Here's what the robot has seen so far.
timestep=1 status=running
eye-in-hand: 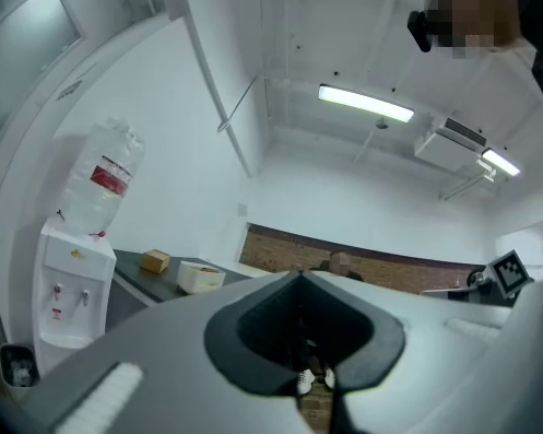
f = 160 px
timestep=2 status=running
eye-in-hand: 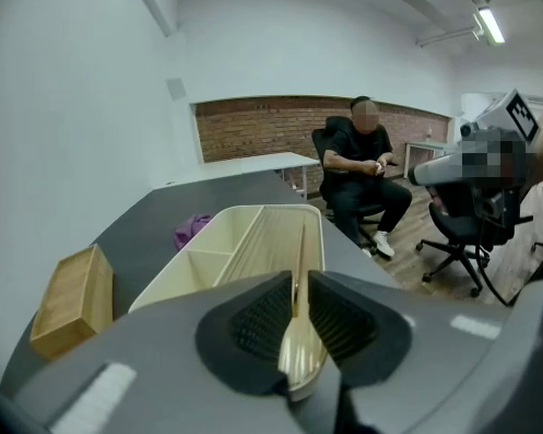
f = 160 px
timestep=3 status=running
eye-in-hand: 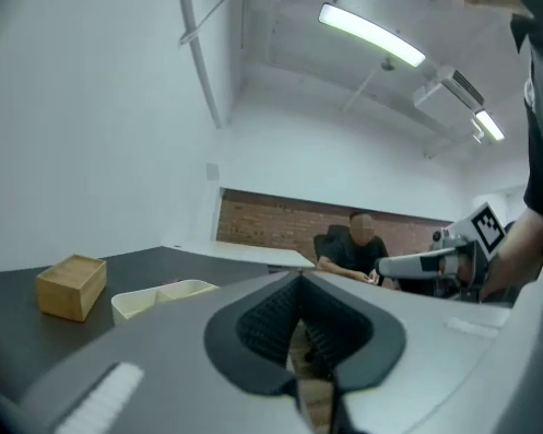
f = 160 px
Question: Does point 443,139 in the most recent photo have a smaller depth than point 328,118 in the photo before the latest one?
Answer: no

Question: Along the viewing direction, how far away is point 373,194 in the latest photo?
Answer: 2.18 metres

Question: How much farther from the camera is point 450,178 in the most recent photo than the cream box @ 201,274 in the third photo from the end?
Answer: 1.68 metres

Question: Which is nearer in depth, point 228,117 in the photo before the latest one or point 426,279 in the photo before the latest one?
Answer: point 426,279 in the photo before the latest one

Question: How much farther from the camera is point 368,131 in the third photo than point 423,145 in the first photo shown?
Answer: 0.71 metres

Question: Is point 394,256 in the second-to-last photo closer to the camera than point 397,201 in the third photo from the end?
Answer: yes

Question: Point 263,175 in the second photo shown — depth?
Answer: 0.93 metres

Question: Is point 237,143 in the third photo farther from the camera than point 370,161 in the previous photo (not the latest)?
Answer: yes

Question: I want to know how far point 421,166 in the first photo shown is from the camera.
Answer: 2.20 metres

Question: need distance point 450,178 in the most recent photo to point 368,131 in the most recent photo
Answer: 2.58 metres

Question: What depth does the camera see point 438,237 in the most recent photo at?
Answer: 0.18 metres

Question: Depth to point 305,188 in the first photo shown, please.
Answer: 2.68 metres

